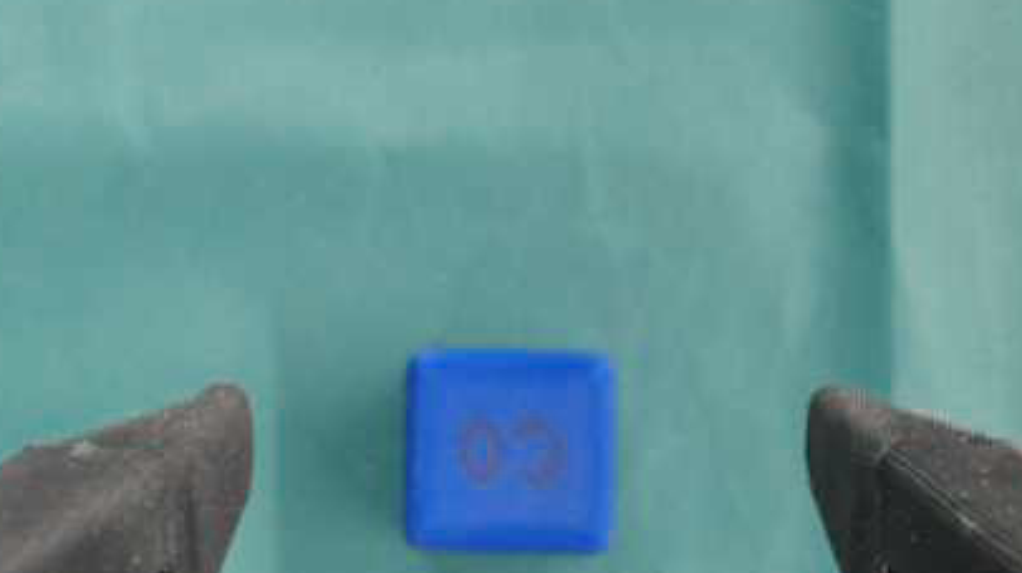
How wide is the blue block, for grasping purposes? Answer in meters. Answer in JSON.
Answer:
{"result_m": 0.039}
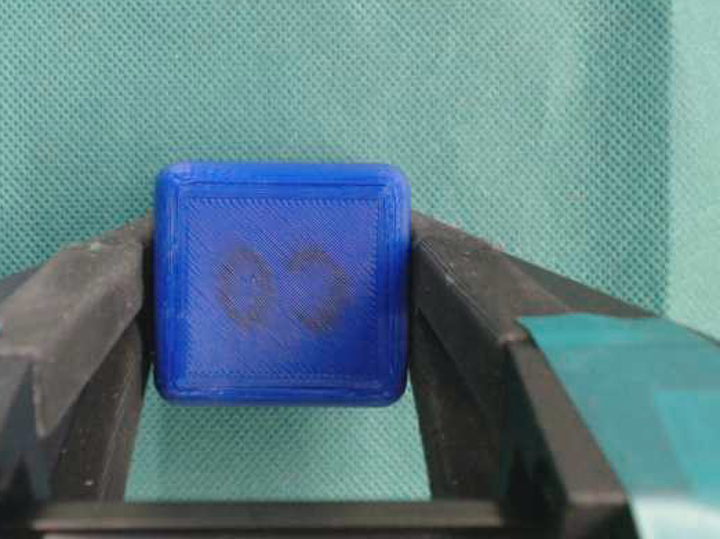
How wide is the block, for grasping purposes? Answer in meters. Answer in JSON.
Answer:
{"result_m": 0.039}
